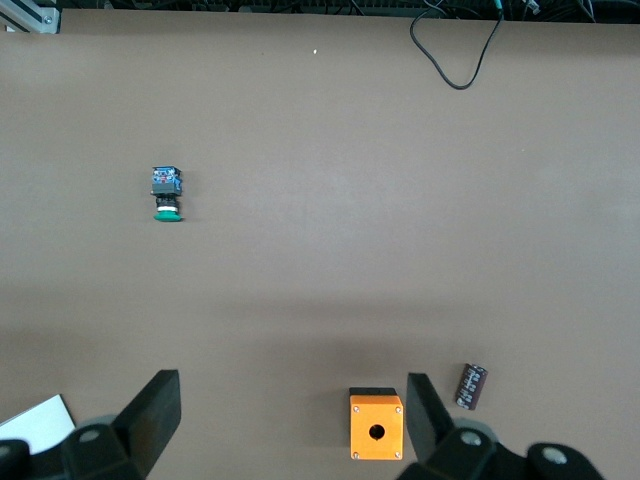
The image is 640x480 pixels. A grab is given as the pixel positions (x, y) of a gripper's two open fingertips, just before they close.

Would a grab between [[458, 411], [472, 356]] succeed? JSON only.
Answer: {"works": true}

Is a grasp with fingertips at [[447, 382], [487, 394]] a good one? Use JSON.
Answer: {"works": true}

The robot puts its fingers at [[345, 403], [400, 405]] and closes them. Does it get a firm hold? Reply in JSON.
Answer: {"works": true}

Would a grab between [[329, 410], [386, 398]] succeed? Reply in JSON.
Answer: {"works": false, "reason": "finger_hits_object"}

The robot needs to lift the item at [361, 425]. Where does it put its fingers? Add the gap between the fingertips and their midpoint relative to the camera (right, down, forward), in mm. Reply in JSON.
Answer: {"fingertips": [[343, 421], [404, 421]], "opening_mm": 90, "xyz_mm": [77, 268, 573]}

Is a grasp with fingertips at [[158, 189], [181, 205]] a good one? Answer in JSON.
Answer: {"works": false, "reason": "too_narrow"}

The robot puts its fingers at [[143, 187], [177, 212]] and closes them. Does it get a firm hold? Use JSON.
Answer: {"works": false, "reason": "finger_hits_object"}

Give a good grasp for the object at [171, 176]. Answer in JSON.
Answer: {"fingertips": [[177, 224], [180, 165]]}

